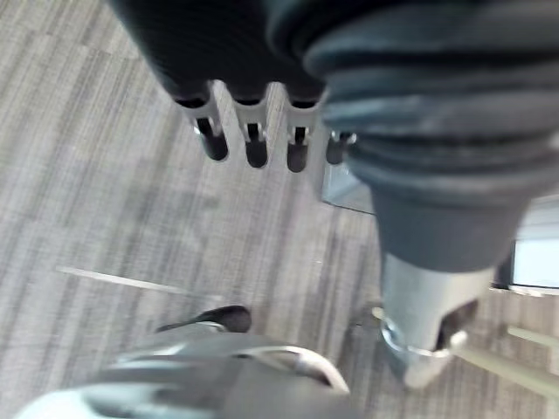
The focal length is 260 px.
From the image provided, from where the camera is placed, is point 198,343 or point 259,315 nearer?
point 198,343

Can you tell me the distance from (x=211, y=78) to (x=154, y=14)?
0.086 feet

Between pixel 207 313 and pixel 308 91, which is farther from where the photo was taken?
pixel 207 313

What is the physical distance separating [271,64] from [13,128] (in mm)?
728

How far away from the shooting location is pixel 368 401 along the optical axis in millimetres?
559

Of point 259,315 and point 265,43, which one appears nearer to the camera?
point 265,43

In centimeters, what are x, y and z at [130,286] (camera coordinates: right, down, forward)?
(-30.6, 13.7, 52.1)

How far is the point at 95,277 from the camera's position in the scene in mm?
513

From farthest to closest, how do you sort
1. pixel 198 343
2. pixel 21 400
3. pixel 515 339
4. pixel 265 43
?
pixel 515 339 → pixel 21 400 → pixel 198 343 → pixel 265 43

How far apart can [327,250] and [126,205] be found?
17.11 inches

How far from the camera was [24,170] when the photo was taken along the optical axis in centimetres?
52.6

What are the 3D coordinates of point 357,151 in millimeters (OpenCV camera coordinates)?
(20, -18, 72)

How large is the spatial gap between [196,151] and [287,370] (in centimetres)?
49.6

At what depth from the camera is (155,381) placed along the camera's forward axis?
18.1 cm

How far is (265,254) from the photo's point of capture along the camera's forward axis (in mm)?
573

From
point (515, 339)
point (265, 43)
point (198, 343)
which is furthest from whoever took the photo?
point (515, 339)

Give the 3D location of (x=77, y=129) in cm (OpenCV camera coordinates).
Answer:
(-43.5, -18.2, 55.2)

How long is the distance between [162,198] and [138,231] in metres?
0.082

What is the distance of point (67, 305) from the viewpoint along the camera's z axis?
1.631 ft

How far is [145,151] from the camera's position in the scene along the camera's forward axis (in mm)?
566

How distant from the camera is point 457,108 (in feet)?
0.197

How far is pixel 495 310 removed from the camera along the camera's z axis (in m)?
0.641

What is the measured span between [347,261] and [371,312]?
0.123 meters
